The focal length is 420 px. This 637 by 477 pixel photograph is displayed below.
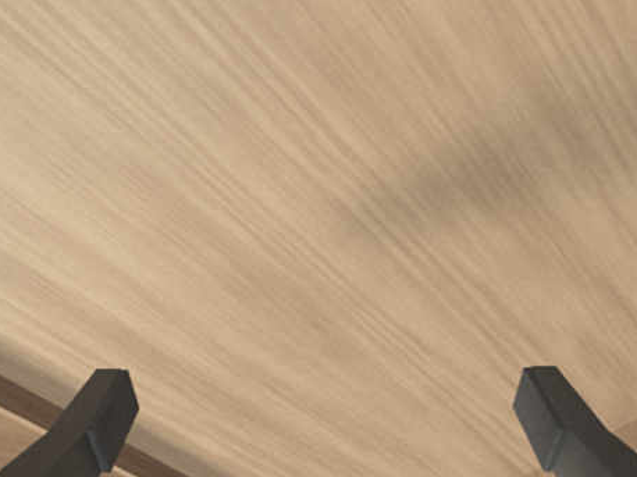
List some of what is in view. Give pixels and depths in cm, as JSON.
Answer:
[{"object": "tray", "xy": [321, 214], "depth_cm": 12.8}]

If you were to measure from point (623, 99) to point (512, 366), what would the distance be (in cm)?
9.9

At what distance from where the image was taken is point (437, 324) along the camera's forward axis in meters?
0.150

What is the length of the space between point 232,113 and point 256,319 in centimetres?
7.0

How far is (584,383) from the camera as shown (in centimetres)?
16.7

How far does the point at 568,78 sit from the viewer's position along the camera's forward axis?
0.111m

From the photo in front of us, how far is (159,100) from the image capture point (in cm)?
11.0

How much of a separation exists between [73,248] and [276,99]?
0.257 ft

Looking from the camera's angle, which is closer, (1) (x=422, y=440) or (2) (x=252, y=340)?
(2) (x=252, y=340)

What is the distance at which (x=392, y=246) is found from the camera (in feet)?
0.440

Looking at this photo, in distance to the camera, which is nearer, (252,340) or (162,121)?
(162,121)

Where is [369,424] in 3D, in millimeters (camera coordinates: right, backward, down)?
(21, -175, 77)

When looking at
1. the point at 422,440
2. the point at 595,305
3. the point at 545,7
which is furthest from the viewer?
the point at 422,440

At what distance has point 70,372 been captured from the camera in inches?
6.11

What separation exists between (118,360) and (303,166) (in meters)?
0.100

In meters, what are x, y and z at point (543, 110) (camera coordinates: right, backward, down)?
(0.061, -0.115, -0.035)

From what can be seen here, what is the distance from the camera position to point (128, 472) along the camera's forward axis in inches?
6.63

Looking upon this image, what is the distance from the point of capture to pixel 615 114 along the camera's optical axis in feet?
0.380
